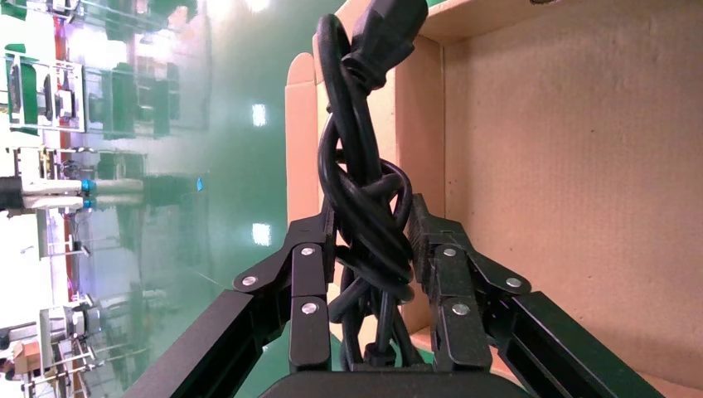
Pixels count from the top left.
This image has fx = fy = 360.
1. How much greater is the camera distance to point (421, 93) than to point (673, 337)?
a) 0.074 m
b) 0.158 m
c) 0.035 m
a) 0.074 m
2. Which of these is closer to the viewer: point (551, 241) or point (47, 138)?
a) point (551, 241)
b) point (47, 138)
a) point (551, 241)
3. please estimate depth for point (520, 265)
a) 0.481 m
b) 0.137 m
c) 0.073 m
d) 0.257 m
d) 0.257 m
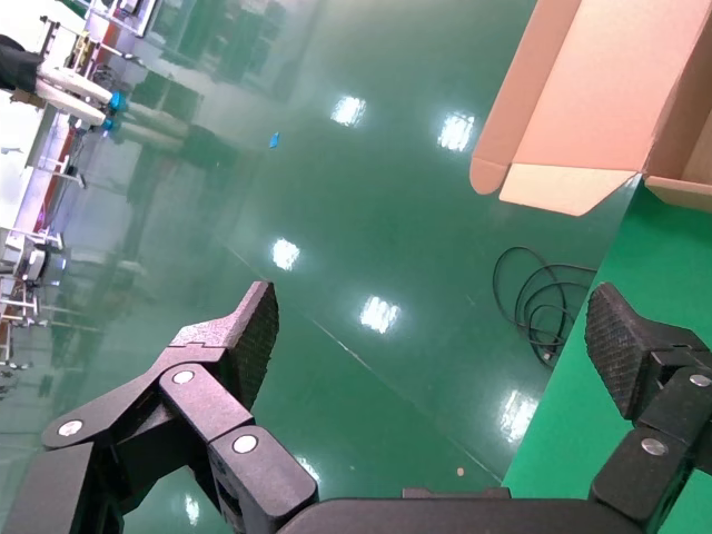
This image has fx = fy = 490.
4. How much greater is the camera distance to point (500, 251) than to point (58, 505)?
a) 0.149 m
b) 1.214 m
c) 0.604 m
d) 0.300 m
b) 1.214 m
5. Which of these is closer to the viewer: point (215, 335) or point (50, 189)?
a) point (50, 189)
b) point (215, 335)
b) point (215, 335)
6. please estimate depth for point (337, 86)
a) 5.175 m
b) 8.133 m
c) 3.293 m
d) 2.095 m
d) 2.095 m
